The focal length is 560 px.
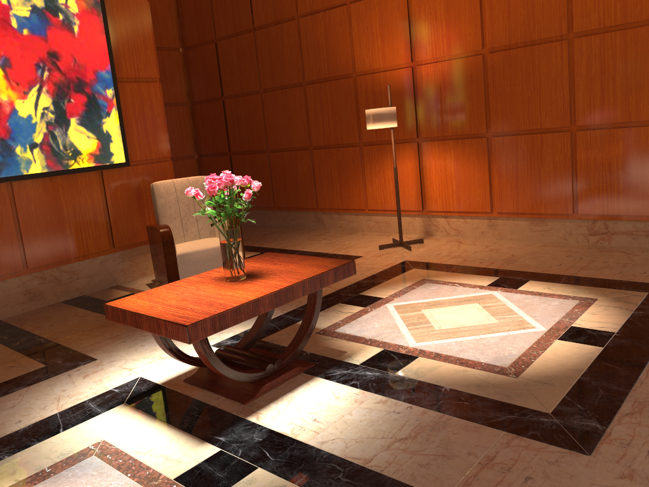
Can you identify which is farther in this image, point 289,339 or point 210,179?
point 289,339

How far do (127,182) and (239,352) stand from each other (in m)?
2.95

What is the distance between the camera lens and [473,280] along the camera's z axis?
443cm

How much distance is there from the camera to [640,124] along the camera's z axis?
4693mm

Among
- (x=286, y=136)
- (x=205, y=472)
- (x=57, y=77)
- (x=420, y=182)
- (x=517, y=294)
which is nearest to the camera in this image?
(x=205, y=472)

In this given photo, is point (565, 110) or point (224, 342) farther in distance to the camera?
point (565, 110)

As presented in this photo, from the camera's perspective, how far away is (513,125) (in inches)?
212

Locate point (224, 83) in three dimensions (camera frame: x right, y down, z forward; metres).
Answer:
(-1.42, -1.96, 7.99)

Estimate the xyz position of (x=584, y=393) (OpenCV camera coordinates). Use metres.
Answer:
(1.18, 0.78, 2.54)

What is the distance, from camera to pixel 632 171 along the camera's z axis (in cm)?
478

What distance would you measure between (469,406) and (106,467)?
1.59 m

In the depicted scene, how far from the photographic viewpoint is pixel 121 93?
540 cm

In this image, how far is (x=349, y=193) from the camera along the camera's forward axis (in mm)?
6868

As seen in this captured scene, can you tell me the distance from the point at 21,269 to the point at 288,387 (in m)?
3.07

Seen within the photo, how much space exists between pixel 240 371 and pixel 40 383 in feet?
4.35

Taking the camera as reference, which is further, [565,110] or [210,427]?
[565,110]

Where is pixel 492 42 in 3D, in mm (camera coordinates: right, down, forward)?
(1606, -1700, 5360)

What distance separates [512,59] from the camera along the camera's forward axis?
5.27 meters

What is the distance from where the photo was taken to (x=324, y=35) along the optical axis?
6657mm

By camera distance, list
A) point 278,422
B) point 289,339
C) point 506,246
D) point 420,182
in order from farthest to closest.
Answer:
point 420,182, point 506,246, point 289,339, point 278,422

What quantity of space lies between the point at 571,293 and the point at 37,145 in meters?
4.40

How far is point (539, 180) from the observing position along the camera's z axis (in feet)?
17.4

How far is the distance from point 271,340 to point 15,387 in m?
1.51
